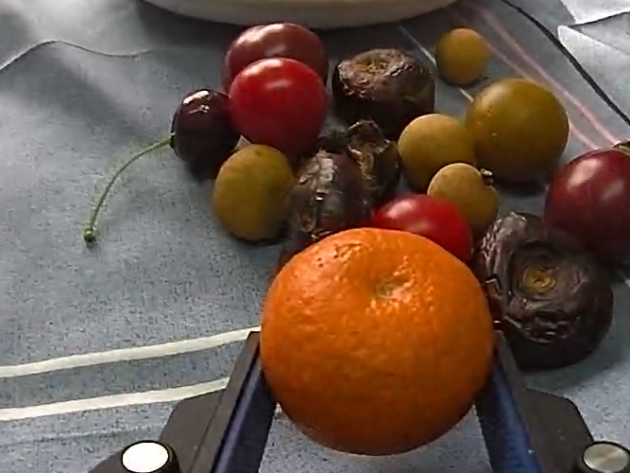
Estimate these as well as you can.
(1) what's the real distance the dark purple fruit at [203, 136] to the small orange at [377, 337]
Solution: About 0.12 m.
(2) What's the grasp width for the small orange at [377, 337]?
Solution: About 0.04 m.
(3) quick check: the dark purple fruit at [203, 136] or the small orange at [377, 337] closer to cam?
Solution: The small orange.
